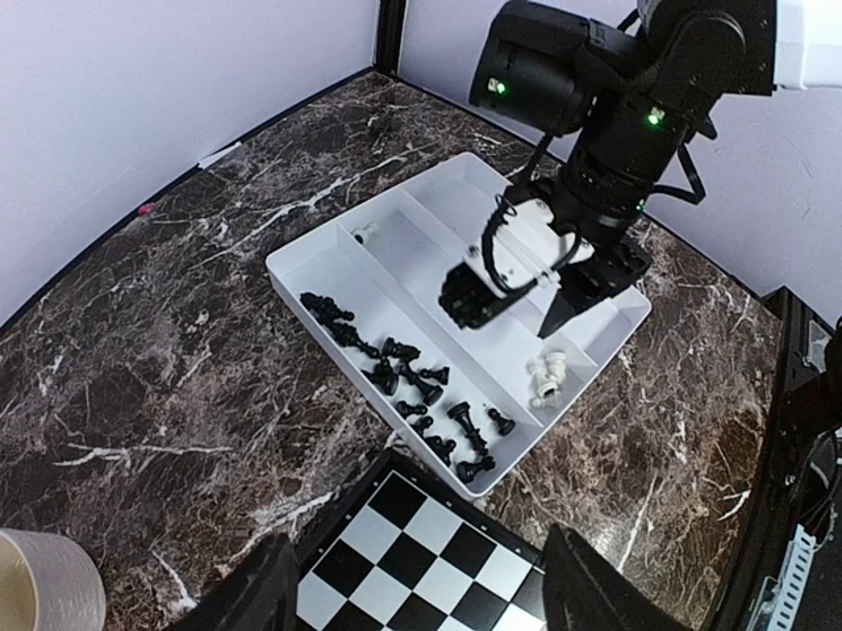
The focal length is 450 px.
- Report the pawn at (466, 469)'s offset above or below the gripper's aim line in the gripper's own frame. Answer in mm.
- down 153mm
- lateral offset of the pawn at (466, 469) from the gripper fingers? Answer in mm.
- right 40mm
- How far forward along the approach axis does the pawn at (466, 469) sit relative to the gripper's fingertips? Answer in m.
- 0.192m
